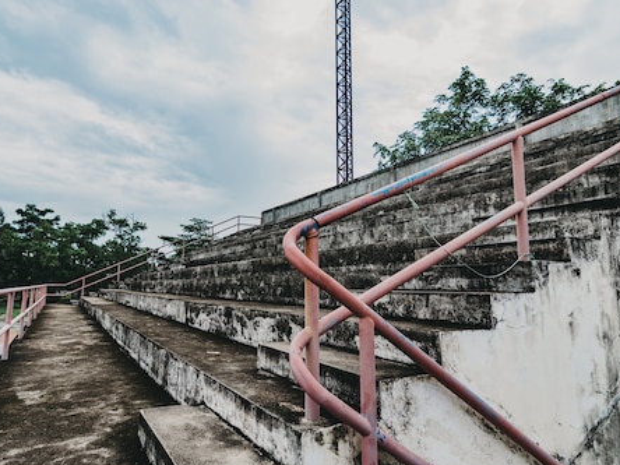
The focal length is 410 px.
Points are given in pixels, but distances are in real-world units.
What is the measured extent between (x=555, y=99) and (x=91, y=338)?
19.3 m

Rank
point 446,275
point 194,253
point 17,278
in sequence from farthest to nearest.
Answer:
1. point 17,278
2. point 194,253
3. point 446,275

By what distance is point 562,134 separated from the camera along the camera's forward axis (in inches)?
218

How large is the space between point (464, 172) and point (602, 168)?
2525 millimetres

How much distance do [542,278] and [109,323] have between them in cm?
579

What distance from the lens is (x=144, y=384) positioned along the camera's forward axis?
3.37 meters

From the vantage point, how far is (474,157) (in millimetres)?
2108

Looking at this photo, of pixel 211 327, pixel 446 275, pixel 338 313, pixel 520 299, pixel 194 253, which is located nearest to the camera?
pixel 338 313

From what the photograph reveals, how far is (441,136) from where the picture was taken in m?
20.1

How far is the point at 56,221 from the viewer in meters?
36.6

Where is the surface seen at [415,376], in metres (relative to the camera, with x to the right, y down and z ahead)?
(0.40, 0.55, 1.64)

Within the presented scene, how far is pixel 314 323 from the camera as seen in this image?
59.9 inches

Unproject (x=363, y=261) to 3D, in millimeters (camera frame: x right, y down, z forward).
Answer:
(440, 244, 3525)

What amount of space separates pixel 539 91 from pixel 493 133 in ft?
47.5

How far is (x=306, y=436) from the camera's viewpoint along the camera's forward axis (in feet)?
4.77

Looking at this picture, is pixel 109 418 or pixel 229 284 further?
pixel 229 284

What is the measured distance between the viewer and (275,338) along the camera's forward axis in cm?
280

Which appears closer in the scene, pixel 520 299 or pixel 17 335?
pixel 520 299

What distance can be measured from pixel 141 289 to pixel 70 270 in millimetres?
22532

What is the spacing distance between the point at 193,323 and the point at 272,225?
19.8ft

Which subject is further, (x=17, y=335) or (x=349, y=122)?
(x=349, y=122)

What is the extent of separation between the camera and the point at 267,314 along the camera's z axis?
2896 millimetres

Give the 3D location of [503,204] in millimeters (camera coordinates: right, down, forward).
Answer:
(1511, -227, 3375)
